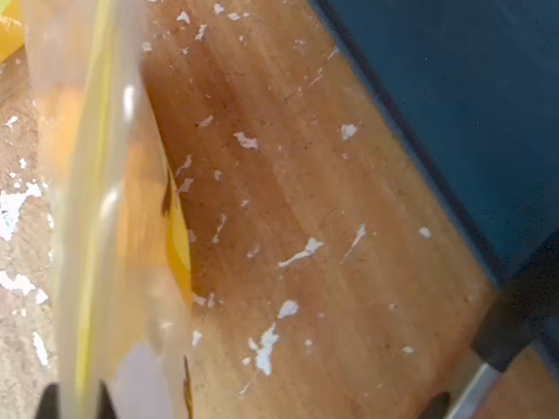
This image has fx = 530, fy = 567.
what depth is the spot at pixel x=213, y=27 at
10.2 in.
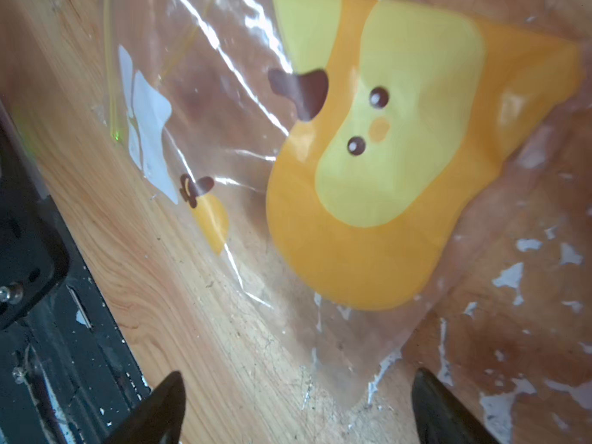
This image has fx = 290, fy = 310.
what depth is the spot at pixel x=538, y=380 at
4.8 in.
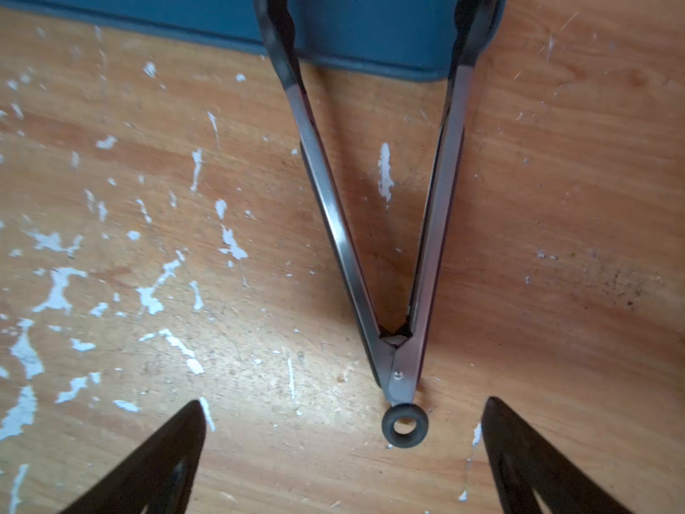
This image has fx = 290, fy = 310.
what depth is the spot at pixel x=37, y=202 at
6.4 in.
